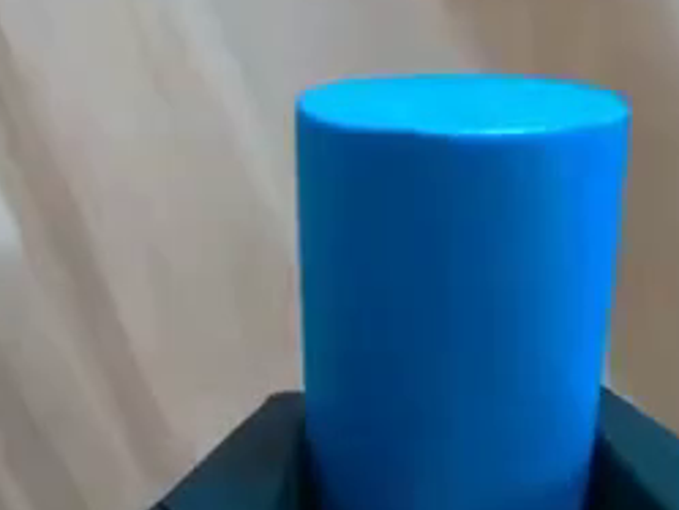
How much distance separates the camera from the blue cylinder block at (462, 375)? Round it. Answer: approximately 8 cm
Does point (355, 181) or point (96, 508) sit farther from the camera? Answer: point (96, 508)
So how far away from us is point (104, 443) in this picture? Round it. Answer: approximately 17 cm
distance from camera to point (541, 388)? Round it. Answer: approximately 8 cm
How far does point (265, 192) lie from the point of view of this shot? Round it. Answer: approximately 16 cm
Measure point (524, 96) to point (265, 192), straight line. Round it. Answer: approximately 9 cm
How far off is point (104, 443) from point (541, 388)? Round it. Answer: approximately 12 cm
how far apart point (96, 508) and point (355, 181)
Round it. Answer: approximately 12 cm
